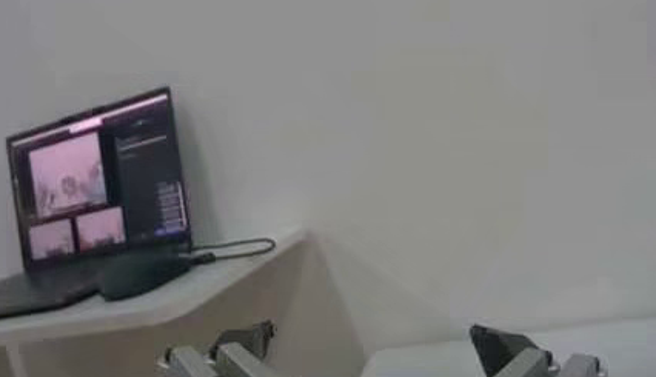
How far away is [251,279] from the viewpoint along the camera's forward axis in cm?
81.2

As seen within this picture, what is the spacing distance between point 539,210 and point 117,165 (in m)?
0.648

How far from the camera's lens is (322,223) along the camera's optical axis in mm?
763

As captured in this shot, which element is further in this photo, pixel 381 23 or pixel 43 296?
pixel 381 23

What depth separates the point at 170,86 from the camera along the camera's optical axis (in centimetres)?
82.7

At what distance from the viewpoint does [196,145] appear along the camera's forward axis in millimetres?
822

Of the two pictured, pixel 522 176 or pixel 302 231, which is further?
pixel 302 231

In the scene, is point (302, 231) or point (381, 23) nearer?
point (381, 23)

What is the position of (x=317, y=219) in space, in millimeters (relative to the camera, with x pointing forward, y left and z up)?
(764, 14, -47)

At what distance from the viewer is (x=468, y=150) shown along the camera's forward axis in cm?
68.0

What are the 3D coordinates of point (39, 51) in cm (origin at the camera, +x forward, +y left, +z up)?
(90.7, 49.9, 23.6)

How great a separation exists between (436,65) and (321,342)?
44.7 cm

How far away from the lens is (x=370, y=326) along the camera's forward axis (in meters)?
0.753

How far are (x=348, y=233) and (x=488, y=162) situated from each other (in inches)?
8.85

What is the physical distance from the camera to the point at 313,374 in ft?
2.602

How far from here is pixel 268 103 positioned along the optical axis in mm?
772

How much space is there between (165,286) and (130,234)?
0.324 metres

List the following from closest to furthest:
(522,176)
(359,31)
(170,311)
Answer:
1. (170,311)
2. (522,176)
3. (359,31)

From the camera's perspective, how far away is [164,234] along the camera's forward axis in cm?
80.7

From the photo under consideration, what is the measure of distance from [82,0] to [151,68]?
0.564 feet

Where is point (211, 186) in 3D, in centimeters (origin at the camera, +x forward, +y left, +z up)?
(82.0, 18.4, 0.2)

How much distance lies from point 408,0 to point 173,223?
481 mm

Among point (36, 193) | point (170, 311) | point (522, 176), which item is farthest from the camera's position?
point (36, 193)
